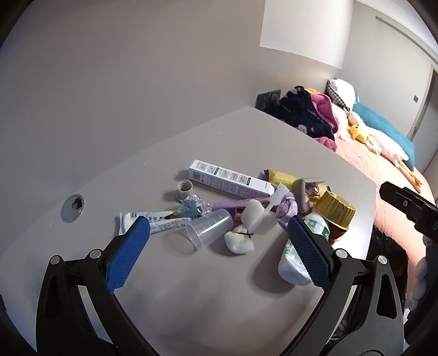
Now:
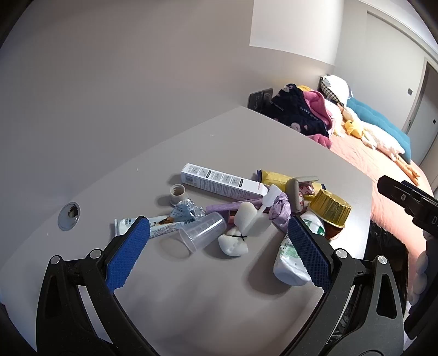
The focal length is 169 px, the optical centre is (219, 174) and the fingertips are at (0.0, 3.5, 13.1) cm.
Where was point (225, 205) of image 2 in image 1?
[232, 202]
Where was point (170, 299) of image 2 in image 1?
[172, 295]
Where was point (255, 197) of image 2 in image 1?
[262, 196]
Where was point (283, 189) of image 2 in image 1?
[290, 189]
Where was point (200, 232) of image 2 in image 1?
[207, 228]
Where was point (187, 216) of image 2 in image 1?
[194, 212]
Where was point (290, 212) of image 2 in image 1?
[296, 211]
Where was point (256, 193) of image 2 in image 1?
[263, 191]
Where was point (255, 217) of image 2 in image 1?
[262, 215]
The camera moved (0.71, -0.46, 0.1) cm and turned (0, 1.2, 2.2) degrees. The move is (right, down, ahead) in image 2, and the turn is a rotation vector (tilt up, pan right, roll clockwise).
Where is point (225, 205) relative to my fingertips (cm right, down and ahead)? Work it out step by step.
Same point in image 1: (232, 202)
Lens distortion: small
With the camera's turn undone = (232, 202) rotated by (0, -1.2, -2.2) degrees = (230, 202)
Parallax in x = 230 − 225 = 5 px, too small to triangulate
Depth ≈ 24.3 cm
Right of the camera ≈ 0.8 cm
Down from the camera ≈ 4.6 cm
From the fingertips = (right, down, depth) − fingertips = (0.8, 4.6, 24.3) − (0.0, 3.5, 13.1) = (0.8, 1.1, 11.2) cm
Between the fingers? no
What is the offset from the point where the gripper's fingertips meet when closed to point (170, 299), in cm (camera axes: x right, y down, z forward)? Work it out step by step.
Same point in image 1: (172, 295)
Lens distortion: too large to triangulate
Depth ≈ 16.5 cm
Right of the camera ≈ -6.3 cm
Down from the camera ≈ 16.1 cm
From the fingertips = (right, down, depth) − fingertips = (-6.3, 16.1, 16.5) − (0.0, 3.5, 13.1) = (-6.3, 12.6, 3.4) cm
Between the fingers? no
